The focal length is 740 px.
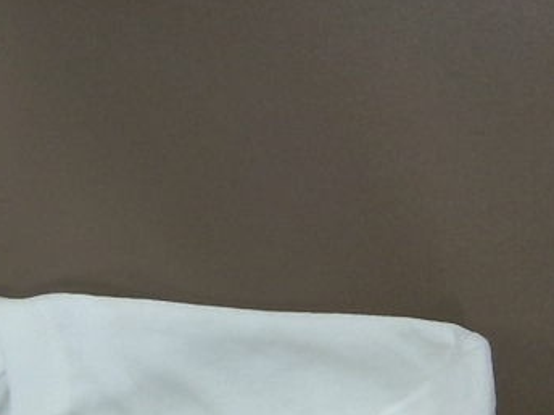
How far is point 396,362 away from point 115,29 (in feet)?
0.58

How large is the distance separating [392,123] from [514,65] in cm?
5.0

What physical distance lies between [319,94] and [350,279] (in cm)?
7.3

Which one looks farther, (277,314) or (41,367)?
(41,367)

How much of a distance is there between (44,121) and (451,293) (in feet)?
0.60

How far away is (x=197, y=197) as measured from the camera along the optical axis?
0.30m

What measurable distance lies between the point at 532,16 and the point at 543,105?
33 mm

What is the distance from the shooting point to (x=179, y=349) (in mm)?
300

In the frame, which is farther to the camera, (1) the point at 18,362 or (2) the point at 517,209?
(1) the point at 18,362

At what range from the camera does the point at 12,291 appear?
1.050ft

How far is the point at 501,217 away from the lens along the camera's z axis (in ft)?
0.90

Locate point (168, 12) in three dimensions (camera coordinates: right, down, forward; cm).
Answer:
(-4.5, -8.1, 30.5)

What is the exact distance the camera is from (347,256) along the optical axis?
28.7 centimetres

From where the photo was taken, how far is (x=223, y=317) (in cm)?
29.6

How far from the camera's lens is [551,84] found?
269 mm

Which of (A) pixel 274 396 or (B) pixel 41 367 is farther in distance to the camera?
(B) pixel 41 367

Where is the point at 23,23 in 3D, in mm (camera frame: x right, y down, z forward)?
(-109, -80, 320)

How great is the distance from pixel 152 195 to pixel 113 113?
0.126 feet

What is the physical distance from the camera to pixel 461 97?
0.28 m

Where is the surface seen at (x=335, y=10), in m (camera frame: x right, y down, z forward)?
(0.023, -0.077, 0.289)

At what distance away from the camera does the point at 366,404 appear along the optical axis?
281 mm
